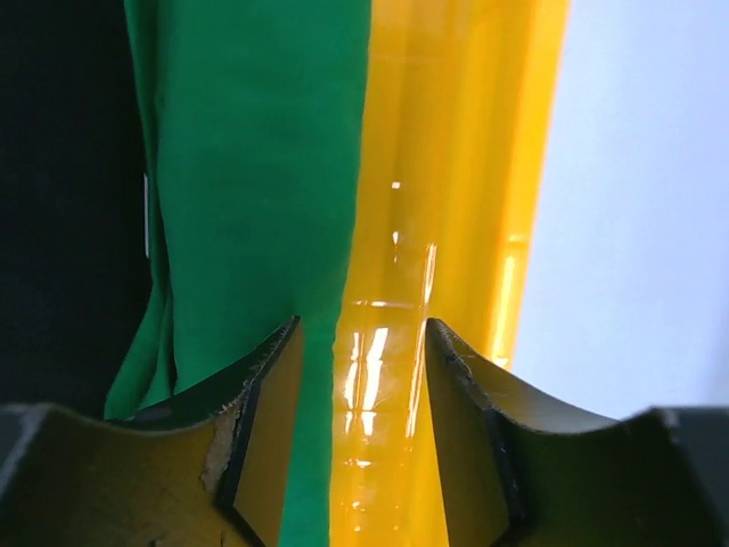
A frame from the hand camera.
Question: Depth to the spot at (27, 397), please. Round it. Tell me briefly.
Answer: The depth of the spot at (27, 397) is 16 cm.

Question: Where in the image can you see a dark mass? Not visible? Then just say n/a.
Answer: (63, 228)

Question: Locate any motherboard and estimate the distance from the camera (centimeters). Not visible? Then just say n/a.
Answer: n/a

Question: What's the camera depth reading for the spot at (115, 244)? Round it. Answer in a sentence.
Answer: The spot at (115, 244) appears at a camera distance of 16 cm.

Question: Locate the pale table with one point. Not visible? Then just say n/a.
Answer: (649, 205)

Question: Give a pixel on the green t-shirt, and its distance along the optical axis in centimeters. Not visible? Then just say n/a.
Answer: (251, 171), 14 cm

